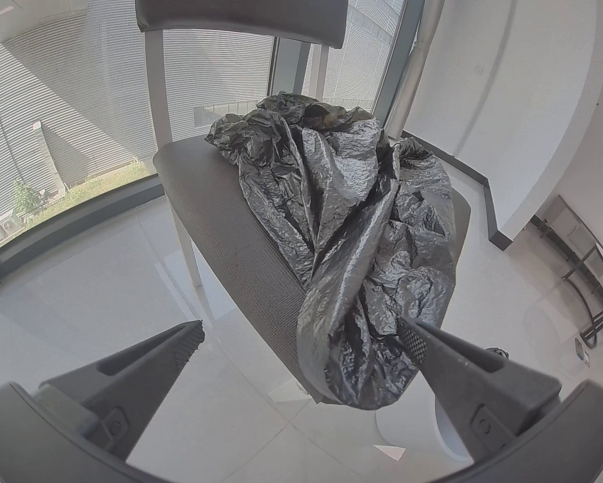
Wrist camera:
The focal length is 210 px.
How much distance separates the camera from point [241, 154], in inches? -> ~7.9 inches
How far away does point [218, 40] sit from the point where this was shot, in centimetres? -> ~57.2 centimetres
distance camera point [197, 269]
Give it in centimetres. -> ~51.3 centimetres
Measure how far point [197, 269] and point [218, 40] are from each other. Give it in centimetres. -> ~87.9 centimetres
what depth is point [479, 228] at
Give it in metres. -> ~1.141 metres
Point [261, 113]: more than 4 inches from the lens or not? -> Yes
